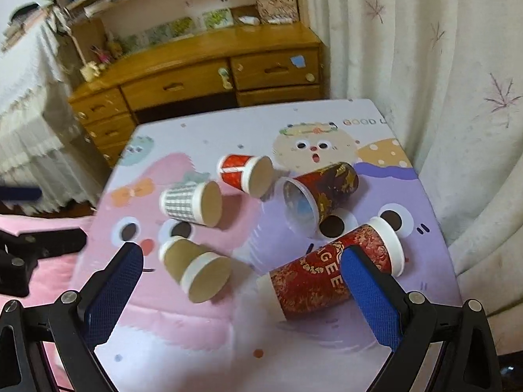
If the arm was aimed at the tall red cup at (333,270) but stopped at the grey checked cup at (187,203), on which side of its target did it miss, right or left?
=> left
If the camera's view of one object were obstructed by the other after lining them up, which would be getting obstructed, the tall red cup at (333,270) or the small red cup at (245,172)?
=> the small red cup
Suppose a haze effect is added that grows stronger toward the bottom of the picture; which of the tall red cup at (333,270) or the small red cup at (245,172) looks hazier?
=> the tall red cup
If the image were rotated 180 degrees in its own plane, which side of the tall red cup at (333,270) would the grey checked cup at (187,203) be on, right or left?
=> right
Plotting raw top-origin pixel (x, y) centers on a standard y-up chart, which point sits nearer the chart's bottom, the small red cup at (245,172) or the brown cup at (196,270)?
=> the small red cup
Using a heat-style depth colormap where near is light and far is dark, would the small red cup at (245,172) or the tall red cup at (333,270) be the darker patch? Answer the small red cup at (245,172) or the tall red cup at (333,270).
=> the small red cup
